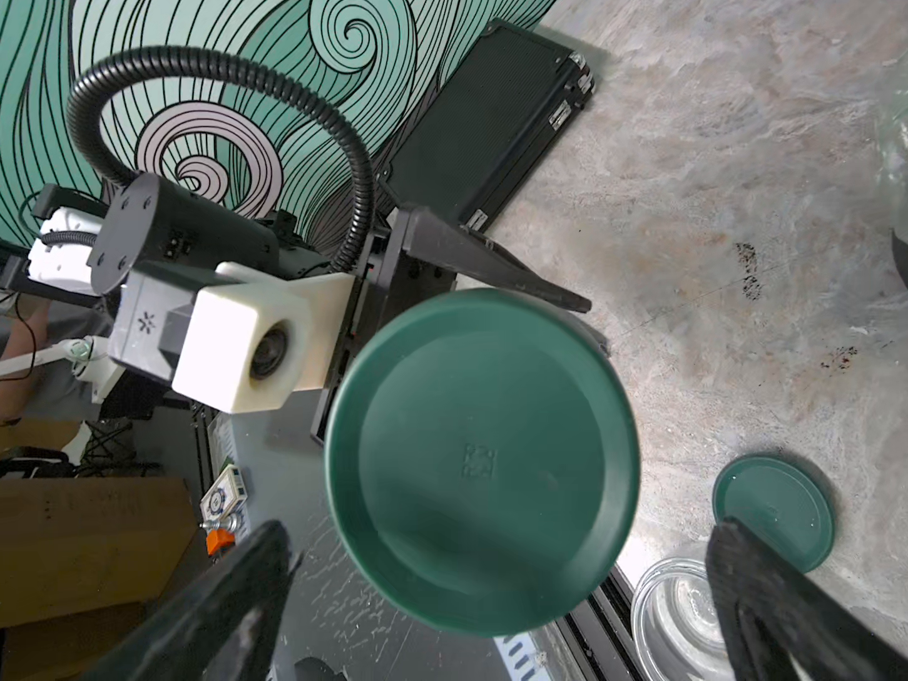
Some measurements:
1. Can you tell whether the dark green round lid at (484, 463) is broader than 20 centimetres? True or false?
false
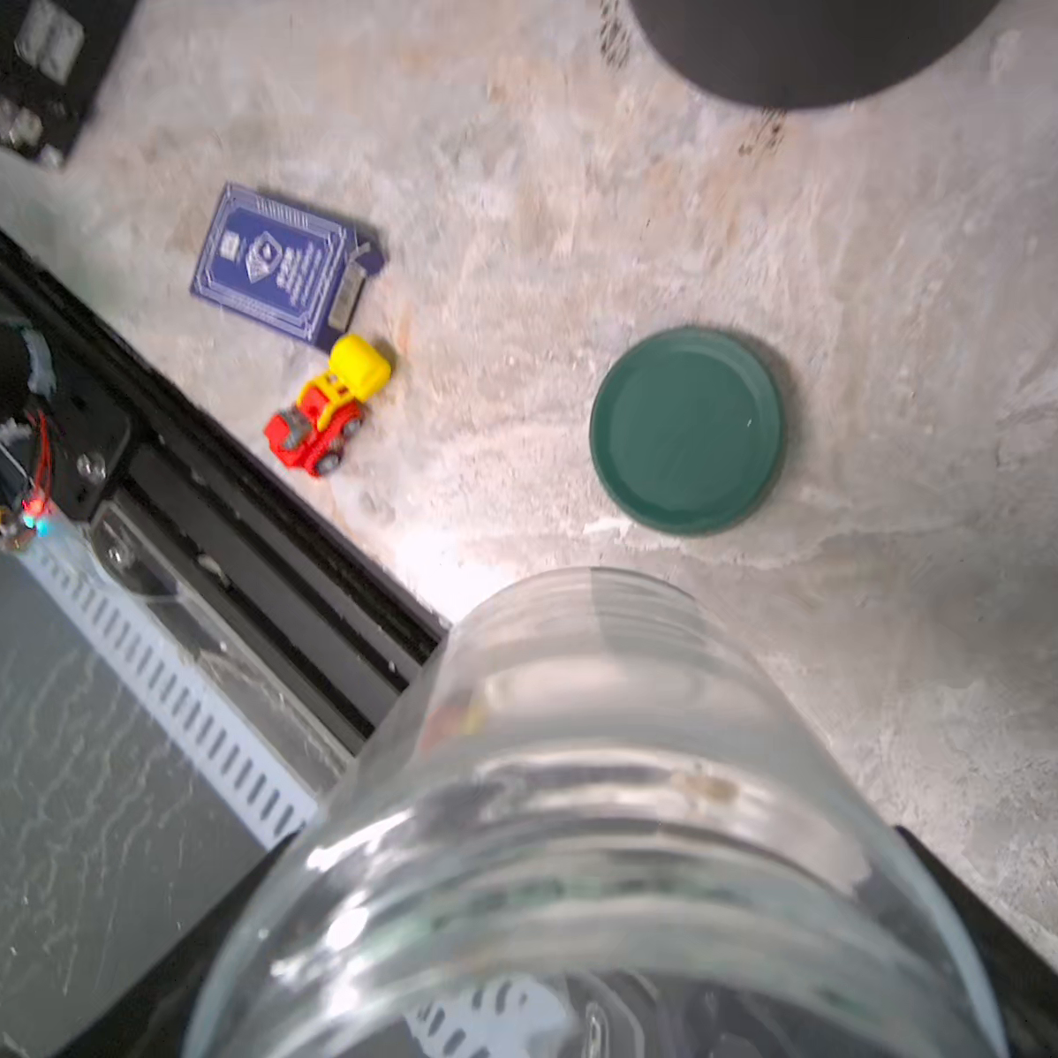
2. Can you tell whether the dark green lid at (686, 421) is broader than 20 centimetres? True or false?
false
